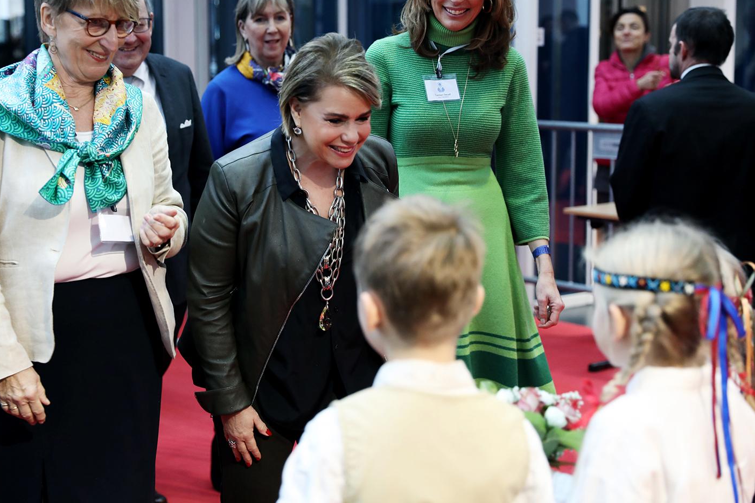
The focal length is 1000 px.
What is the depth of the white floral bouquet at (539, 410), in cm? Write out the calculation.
Edges: (478, 386), (597, 400)
Physical size: about 20.2 cm
Size in the image = sqrt((597 - 478)^2 + (400 - 386)^2) = 120 px
Depth = focal length * physical size / size in the image = 1000 * 20.2 / 120 = 168.3 cm
